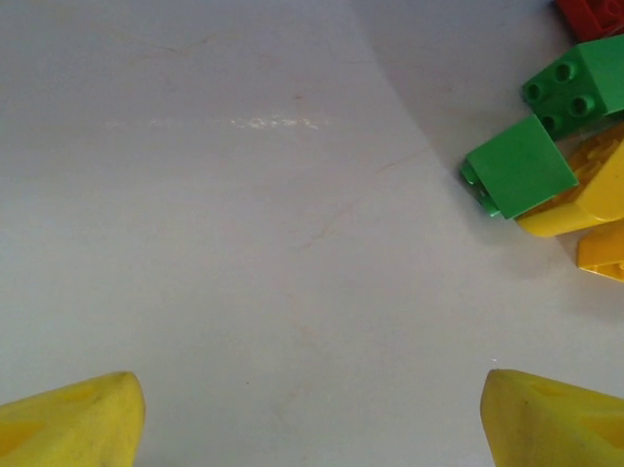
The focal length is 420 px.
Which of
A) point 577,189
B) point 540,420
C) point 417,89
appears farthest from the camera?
point 417,89

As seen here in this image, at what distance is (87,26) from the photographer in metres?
0.153

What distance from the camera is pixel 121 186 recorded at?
0.144 meters

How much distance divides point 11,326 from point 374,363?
12.0 cm

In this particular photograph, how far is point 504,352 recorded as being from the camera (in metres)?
0.170

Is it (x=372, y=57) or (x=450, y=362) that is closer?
(x=450, y=362)

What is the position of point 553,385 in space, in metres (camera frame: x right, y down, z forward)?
(0.047, 0.030, 0.082)

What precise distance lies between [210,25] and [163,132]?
50mm

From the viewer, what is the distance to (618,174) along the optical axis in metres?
0.164

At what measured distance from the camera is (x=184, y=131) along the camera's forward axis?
15.4cm

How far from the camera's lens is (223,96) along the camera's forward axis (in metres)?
0.161

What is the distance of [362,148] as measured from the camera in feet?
0.566

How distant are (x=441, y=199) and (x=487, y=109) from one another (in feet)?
0.174

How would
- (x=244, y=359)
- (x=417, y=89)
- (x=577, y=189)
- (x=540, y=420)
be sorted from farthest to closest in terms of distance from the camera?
(x=417, y=89)
(x=577, y=189)
(x=244, y=359)
(x=540, y=420)

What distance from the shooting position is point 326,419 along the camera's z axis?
5.74 inches

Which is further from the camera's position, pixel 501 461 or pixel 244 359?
pixel 244 359

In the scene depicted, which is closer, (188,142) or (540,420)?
(540,420)

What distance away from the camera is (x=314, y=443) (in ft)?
0.469

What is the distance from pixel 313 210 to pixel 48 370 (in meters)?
0.102

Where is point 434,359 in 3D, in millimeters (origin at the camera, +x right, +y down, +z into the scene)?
(47, 48, 161)

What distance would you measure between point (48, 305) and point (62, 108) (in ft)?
0.223

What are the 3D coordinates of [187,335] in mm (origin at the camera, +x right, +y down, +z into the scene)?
(-42, 34, 140)

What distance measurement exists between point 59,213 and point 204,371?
0.071 m
